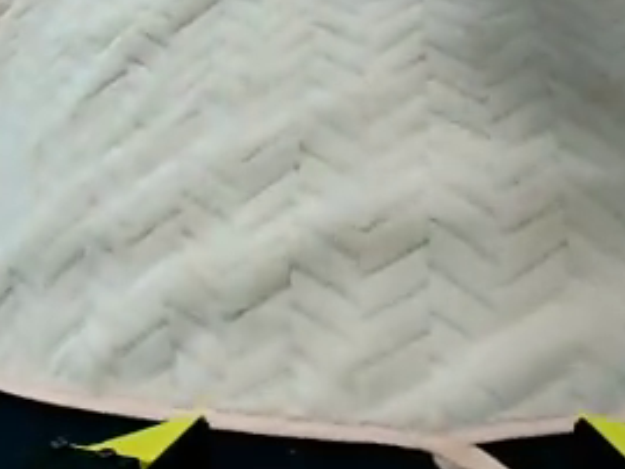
The towel located at <435, 126> sits 186 mm from the camera.
Between the surface at <461, 453> and the surface at <24, 96>, the one closer to the camera is the surface at <461, 453>.
Between the surface at <556, 444> and the surface at <273, 96>, the one that lies farther from the camera is the surface at <273, 96>.
The camera sees the surface at <616, 289> at a depth of 153 mm.
The actual distance between the towel located at <435, 126> and the surface at <616, 289> is close to 94 mm.
